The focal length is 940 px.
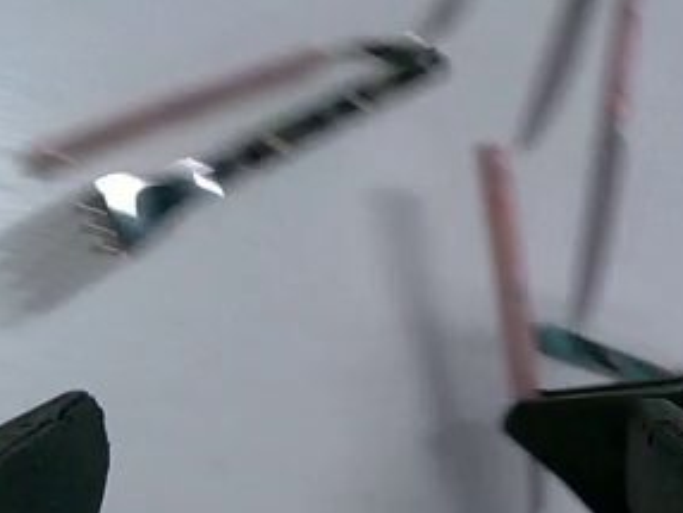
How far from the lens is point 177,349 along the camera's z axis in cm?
31.8

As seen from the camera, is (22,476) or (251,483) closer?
(22,476)

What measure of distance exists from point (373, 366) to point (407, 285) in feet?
0.13

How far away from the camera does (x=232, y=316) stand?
333 millimetres

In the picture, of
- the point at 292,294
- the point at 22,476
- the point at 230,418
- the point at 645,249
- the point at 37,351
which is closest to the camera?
the point at 22,476

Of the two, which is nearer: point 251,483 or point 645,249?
point 251,483

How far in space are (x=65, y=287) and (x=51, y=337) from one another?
1.6 centimetres

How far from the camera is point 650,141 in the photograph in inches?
20.31

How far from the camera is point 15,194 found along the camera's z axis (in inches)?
11.39

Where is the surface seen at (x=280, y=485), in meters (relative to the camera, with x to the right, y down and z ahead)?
(-0.022, 0.083, 0.338)

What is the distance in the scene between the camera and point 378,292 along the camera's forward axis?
14.88 inches

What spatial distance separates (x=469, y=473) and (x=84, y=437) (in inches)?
11.14

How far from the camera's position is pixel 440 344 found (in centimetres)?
39.7

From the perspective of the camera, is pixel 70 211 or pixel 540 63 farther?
pixel 540 63

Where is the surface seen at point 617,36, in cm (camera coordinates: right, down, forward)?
(14.8, -11.8, 50.3)

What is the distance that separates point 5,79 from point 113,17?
0.04 metres

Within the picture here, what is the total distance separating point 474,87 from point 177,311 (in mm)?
183

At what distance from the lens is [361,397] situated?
0.37 m

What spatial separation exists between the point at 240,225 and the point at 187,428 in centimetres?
7.4

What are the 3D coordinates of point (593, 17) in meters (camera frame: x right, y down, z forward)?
(0.132, -0.125, 0.491)

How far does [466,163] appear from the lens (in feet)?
1.37

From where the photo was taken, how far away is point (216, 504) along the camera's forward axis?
321mm

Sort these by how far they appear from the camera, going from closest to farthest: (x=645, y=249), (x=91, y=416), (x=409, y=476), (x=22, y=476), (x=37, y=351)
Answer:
(x=22, y=476)
(x=91, y=416)
(x=37, y=351)
(x=409, y=476)
(x=645, y=249)
